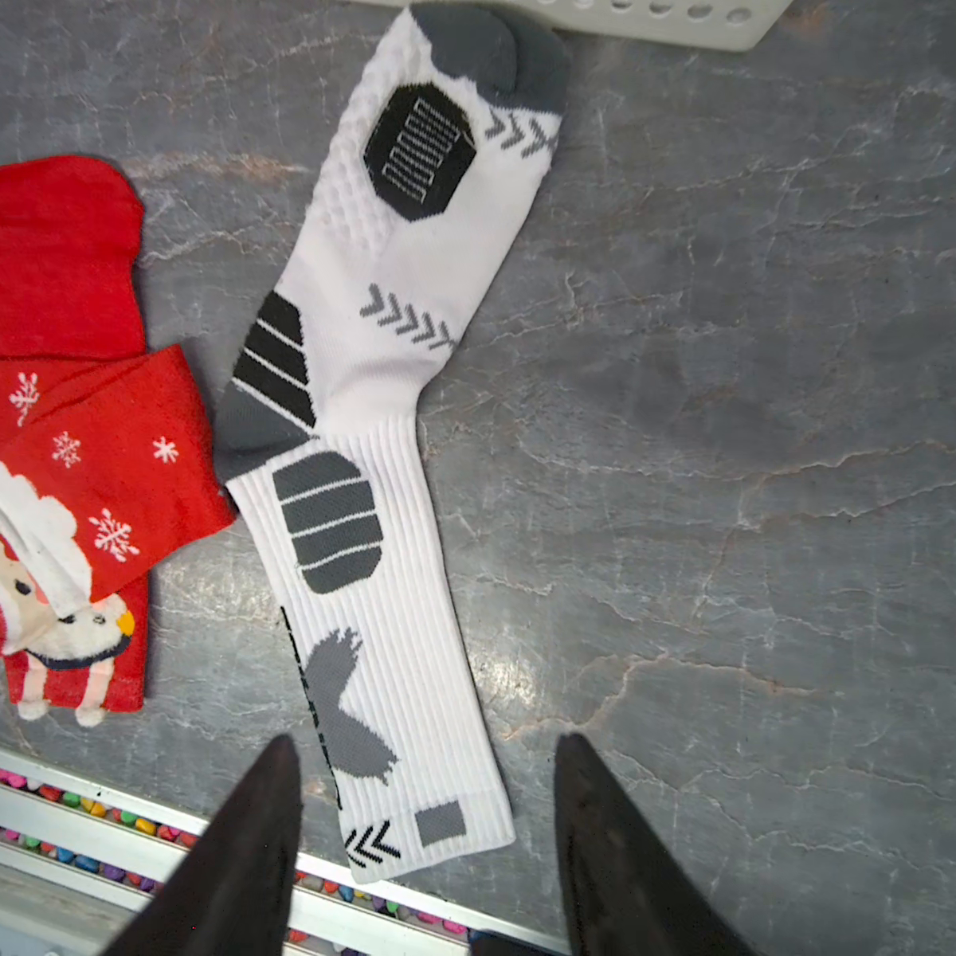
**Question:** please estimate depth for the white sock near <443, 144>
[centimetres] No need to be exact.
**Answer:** 23 cm

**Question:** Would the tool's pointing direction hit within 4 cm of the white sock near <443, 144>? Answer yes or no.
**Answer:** No

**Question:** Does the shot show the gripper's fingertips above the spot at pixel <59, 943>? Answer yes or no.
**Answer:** Yes

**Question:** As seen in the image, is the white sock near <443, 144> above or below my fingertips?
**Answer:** Above

